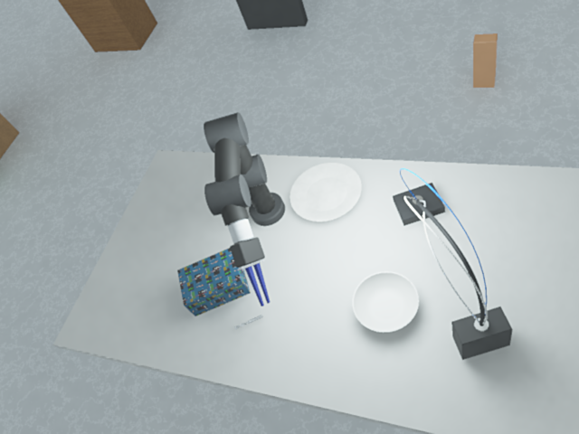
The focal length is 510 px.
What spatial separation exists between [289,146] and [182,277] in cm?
162.0

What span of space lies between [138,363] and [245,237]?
494mm

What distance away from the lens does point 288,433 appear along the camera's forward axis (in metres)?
2.02

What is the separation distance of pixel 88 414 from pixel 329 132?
1.88 meters

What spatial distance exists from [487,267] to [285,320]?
0.54m

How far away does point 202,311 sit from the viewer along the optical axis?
142.8cm

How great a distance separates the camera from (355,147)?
109.26 inches

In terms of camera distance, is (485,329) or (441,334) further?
(441,334)

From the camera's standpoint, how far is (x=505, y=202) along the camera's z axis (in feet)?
4.47

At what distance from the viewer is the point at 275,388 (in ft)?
4.12

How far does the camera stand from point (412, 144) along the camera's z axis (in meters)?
2.67

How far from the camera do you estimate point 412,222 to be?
1403 millimetres

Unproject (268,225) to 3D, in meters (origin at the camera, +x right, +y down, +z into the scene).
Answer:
(-0.064, 0.026, 1.541)

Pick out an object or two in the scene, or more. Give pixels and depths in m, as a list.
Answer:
- plate (326,192): 1.553 m
- box (212,283): 1.393 m
- bowl (385,301): 1.296 m

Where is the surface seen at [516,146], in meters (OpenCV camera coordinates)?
(1.117, -0.350, 2.483)

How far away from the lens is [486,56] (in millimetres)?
2585

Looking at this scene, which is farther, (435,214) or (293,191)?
(293,191)
